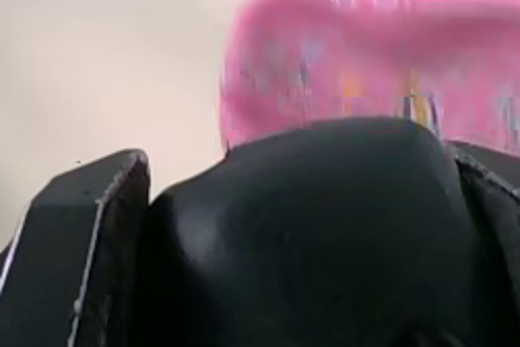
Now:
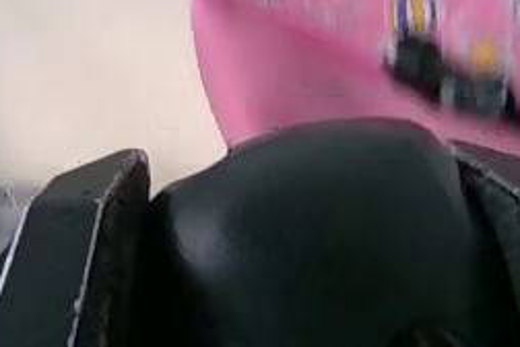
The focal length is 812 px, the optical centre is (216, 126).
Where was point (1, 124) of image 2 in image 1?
hidden
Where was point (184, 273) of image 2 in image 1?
on the gripper
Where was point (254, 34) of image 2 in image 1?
hidden
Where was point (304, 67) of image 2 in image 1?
hidden
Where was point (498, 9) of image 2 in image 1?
[492, 125]
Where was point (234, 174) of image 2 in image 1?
on the gripper
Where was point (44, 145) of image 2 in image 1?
hidden
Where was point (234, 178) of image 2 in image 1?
on the gripper
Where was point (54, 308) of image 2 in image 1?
on the gripper
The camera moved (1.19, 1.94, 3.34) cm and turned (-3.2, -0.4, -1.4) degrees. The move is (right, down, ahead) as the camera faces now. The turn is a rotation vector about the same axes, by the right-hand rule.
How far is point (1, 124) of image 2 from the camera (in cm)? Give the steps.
Match in image 1: hidden, so can't triangulate
Estimated depth ≈ 42.8 cm
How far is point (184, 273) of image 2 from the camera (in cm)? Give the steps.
Match in image 1: it moves with the camera, so can't triangulate
Estimated depth ≈ 7.6 cm
